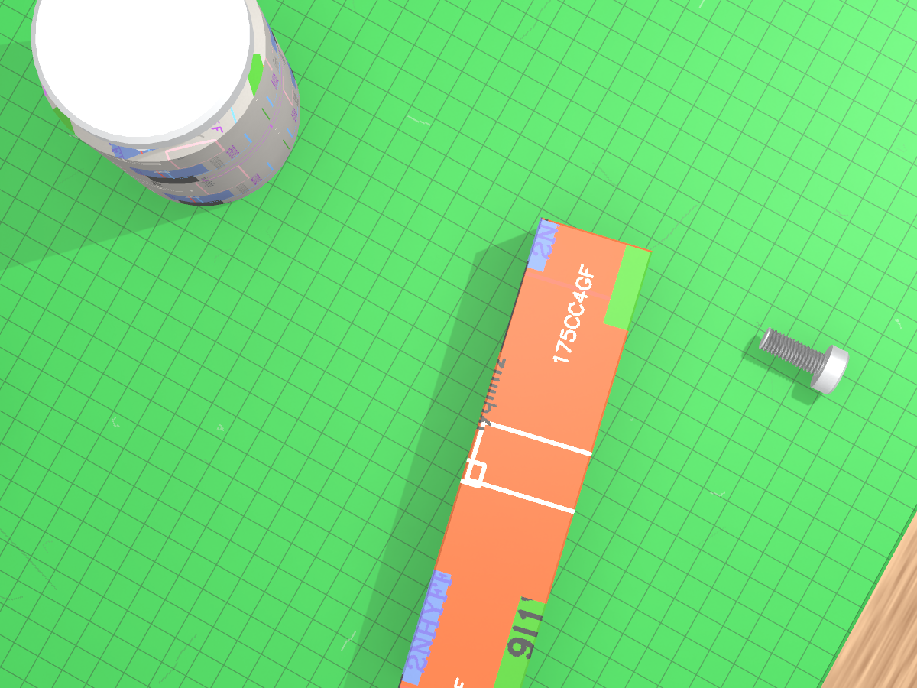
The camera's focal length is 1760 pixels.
Q: Could you tell me how far apart the jar at 171,91 and the spot at pixel 105,480 really are, in centimeters? Answer in JSON.
A: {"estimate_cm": 20.2}
Q: What's the depth of the bolt at 808,359 in this frame, in centimeters? Answer in JSON.
A: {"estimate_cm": 70.3}
Q: In terms of distance from the camera, by what margin does the spot at pixel 264,4 exceed the spot at pixel 116,141, in centimeters? Answer in JSON.
A: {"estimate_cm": 14.5}
Q: how far is it the spot at pixel 127,176 to the spot at pixel 264,4
[centimeters] Answer in JSON.
A: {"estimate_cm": 9.1}
Q: Please determine whether the jar at 171,91 is closer to the camera than the spot at pixel 539,528. Answer in JSON.
A: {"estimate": true}
Q: Give the depth of the spot at pixel 323,228 relative to the camera. [centimeters] Answer in JSON.
A: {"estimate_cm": 72.1}
